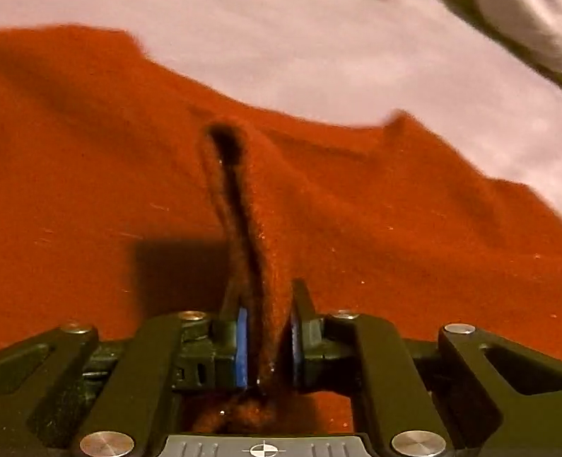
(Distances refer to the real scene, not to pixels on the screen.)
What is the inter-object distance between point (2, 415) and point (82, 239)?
0.119 metres

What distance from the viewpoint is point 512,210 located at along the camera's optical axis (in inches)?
12.67

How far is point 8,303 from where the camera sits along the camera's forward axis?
14.9 cm

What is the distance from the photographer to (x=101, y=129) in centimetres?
20.2

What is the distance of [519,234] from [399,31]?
0.220 meters

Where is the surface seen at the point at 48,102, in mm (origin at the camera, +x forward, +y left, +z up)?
(194, 94, 49)

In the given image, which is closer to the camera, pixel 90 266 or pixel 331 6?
pixel 90 266

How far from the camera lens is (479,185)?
0.314m

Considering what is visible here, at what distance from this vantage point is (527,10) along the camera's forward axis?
51.8 cm

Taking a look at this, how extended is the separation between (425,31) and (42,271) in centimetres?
42.1

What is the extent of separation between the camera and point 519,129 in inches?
17.55

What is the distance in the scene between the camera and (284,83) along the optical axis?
312 mm

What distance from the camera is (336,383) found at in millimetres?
106

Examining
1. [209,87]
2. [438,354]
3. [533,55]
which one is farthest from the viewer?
[533,55]

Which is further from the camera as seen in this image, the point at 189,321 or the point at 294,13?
the point at 294,13

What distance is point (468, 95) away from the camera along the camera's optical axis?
43.4 centimetres

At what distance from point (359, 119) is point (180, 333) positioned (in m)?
0.252

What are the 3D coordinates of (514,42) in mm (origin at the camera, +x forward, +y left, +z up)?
(561, -282, 215)

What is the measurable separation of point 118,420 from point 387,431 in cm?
3.7

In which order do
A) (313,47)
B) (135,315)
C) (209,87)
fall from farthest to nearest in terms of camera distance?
(313,47)
(209,87)
(135,315)

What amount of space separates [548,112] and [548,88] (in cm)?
6.9

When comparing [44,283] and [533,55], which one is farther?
[533,55]

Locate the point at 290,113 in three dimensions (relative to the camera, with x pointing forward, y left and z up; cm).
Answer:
(29.7, -0.5, 6.5)
